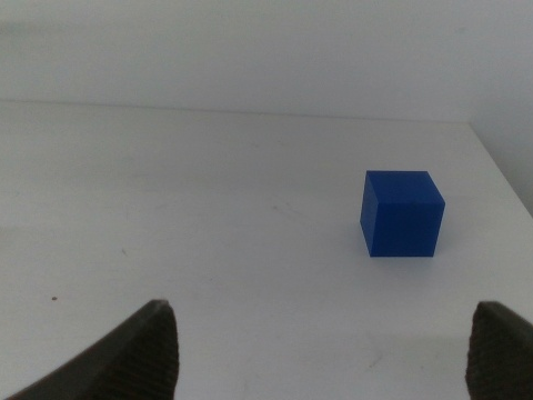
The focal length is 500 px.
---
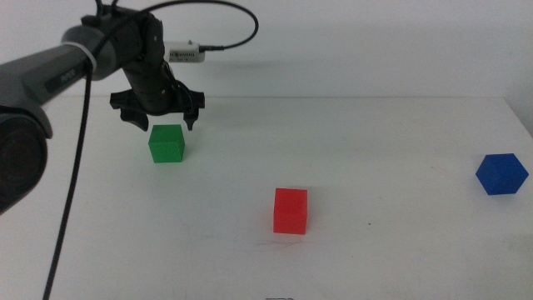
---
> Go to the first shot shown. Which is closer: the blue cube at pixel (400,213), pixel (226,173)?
blue cube at pixel (400,213)
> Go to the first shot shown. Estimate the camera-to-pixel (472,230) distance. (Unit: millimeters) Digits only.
440
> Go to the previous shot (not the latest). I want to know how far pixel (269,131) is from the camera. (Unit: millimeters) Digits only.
596
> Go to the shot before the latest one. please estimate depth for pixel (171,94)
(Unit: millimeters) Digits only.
658
